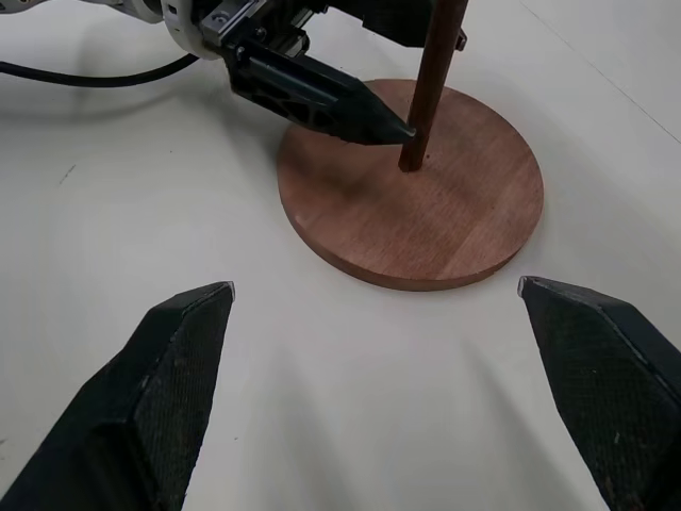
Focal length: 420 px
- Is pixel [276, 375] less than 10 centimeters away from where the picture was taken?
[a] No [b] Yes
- a
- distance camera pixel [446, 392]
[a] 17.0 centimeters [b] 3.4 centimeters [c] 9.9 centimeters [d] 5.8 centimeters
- a
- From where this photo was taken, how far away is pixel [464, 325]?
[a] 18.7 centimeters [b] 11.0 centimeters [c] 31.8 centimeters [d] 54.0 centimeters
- a
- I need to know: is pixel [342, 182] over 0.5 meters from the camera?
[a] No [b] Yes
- a
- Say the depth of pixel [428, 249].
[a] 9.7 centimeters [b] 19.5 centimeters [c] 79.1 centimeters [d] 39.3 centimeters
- b
